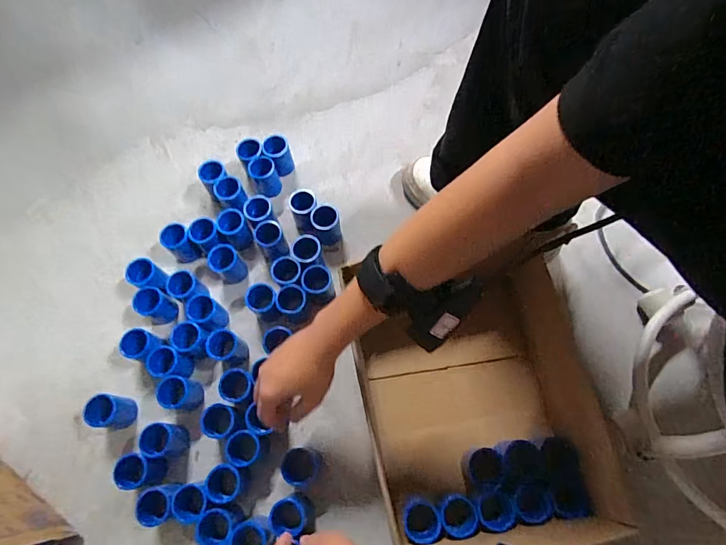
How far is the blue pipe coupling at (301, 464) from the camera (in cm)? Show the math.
Opposite edges: (280, 466), (321, 466)
Real size ≈ 4.9 cm
Size in pixels = 321 − 280 = 41 px
Focal length ≈ 430 px
Distance from the camera = focal length × real size / size in pixels = 430 × 4.9 / 41 = 51.4 cm
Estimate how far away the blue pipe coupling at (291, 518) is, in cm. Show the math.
Opposite edges: (268, 516), (314, 516)
Real size ≈ 5.2 cm
Size in pixels = 314 − 268 = 46 px
Distance from the camera = focal length × real size / size in pixels = 430 × 5.2 / 46 = 48.6 cm
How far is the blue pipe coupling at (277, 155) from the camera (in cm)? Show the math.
Opposite edges: (267, 136), (292, 171)
Real size ≈ 6.7 cm
Size in pixels = √((292 − 267)² + (171 − 136)²) = 43 px
Distance from the camera = focal length × real size / size in pixels = 430 × 6.7 / 43 = 67.0 cm
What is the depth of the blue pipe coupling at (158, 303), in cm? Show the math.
Opposite edges: (134, 294), (178, 316)
Real size ≈ 6.6 cm
Size in pixels = √((178 − 134)² + (316 − 294)²) = 49 px
Distance from the camera = focal length × real size / size in pixels = 430 × 6.6 / 49 = 57.9 cm
